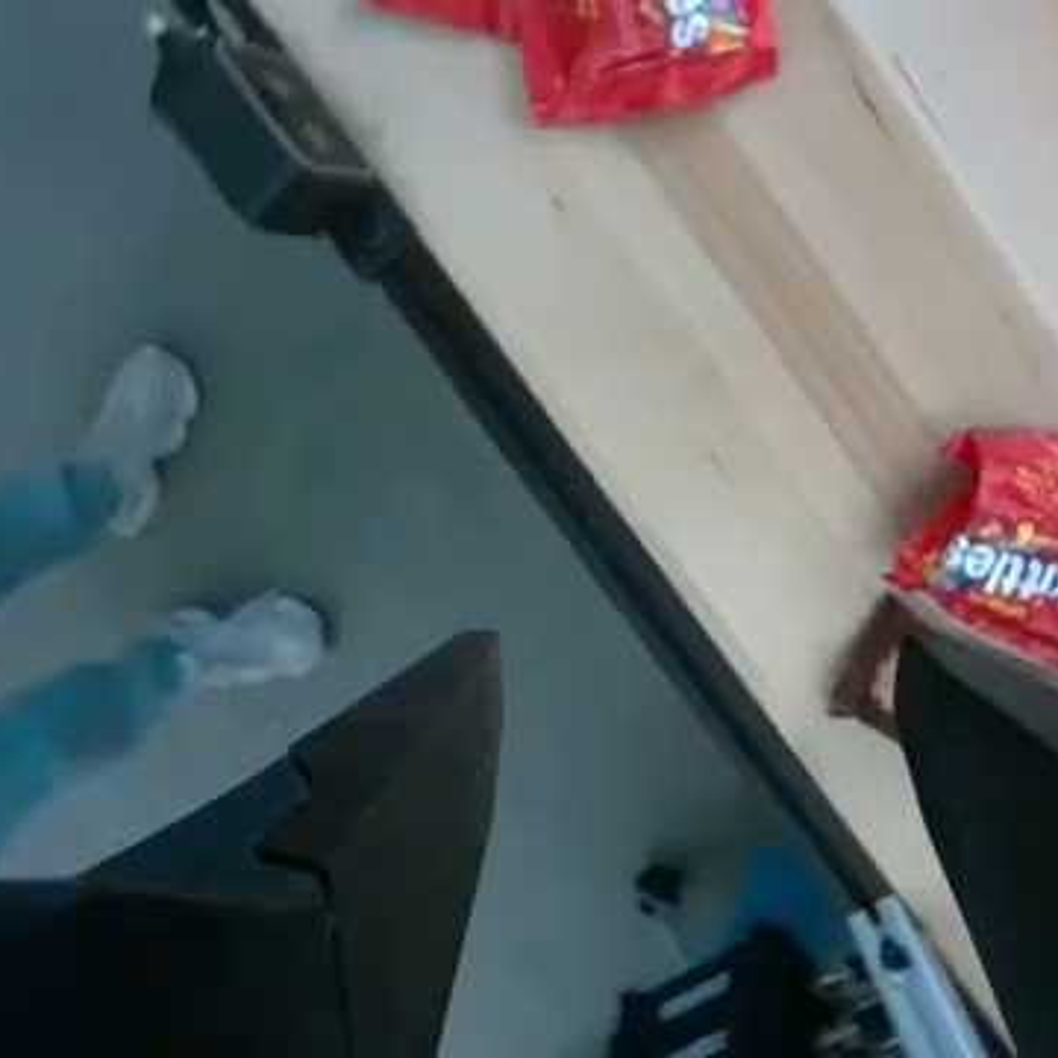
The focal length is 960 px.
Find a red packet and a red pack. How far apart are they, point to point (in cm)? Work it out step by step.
Red packet: at (624, 57), depth ≈ 27.0 cm
Red pack: at (1030, 556), depth ≈ 28.1 cm
Gap across the image ≈ 18.6 cm
Depth gap = 28.1 - 27.0 = 1.1 cm
Total distance = sqrt(gap across the image^2 + depth gap^2) = sqrt(18.6^2 + 1.1^2) = 18.6 cm
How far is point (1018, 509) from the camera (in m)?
0.278
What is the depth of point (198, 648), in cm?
121.2
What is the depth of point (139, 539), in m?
1.294
